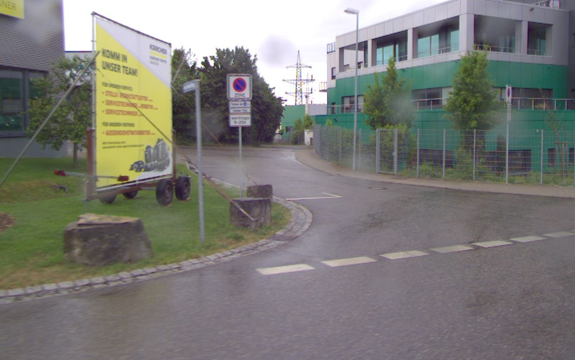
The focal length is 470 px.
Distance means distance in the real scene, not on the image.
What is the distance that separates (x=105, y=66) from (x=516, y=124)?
24.5 metres

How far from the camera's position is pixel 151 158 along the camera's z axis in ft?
41.3

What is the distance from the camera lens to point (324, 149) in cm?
3087

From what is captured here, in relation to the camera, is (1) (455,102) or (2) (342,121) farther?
(2) (342,121)

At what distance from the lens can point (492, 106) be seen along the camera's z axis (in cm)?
2158

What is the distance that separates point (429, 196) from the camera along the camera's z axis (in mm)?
14212

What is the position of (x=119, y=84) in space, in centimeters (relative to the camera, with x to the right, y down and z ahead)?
(-391, -213, 1089)

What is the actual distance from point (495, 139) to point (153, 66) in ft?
57.3

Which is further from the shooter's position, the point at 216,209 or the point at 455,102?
the point at 455,102

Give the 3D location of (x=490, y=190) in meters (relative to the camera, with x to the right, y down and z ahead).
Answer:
(6.90, 0.32, 16.19)

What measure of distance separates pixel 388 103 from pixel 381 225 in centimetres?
1801

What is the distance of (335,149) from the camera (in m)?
27.6

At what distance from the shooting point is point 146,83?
1211 cm

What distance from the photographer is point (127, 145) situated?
11.4m

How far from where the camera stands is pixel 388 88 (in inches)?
999

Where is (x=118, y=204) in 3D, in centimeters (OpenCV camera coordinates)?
(-385, 54, 1083)

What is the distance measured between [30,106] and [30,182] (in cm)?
495

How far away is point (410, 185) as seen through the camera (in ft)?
56.1

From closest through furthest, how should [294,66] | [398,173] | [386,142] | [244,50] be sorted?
[294,66], [398,173], [386,142], [244,50]

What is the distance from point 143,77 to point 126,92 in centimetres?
95

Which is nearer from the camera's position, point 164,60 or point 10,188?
point 164,60

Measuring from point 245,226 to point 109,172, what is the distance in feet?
12.6

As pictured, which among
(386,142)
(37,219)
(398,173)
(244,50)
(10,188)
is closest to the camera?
(37,219)
